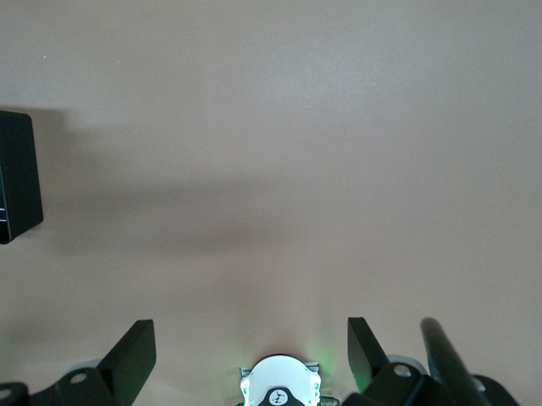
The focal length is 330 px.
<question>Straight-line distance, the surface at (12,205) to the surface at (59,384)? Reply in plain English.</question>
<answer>~62.4 cm</answer>
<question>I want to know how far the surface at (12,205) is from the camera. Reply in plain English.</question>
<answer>Maybe 57.6 cm.</answer>
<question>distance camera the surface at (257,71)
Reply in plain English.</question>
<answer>The surface at (257,71) sits about 61.4 cm away.</answer>
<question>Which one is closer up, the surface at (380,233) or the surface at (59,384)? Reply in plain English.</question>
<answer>The surface at (59,384) is the nearer one.</answer>
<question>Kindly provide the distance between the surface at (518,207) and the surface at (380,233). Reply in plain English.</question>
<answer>About 28.8 cm, straight-line.</answer>
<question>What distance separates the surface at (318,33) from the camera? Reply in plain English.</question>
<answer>59.6 cm from the camera.</answer>
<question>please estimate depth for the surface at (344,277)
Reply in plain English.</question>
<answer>71.5 cm, roughly.</answer>
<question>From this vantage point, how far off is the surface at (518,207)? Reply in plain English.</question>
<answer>67.2 cm, roughly.</answer>
